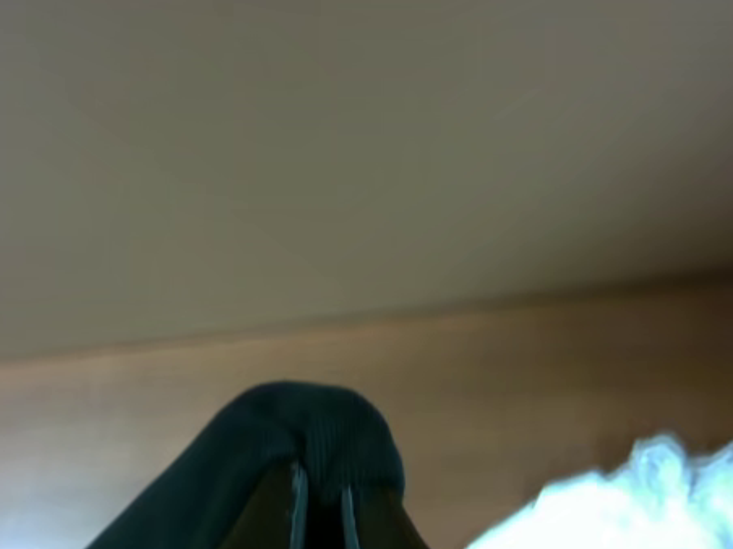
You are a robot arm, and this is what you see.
(1) Find which of point column 279, row 350 and point column 714, row 38 lies farther from the camera.
Solution: point column 279, row 350
(2) Find which of point column 547, row 115 and point column 182, row 311 lies farther from the camera.
Solution: point column 182, row 311
(3) Find which of point column 46, row 397 and point column 54, row 60 lies farther from the camera.
Solution: point column 46, row 397
(4) Has point column 433, row 133 got more than 80 centimetres of space between it and the camera? Answer yes or no.
Solution: no
(5) What distance is there between point column 46, row 397 and point column 279, row 350? Round it.
Solution: approximately 31 centimetres
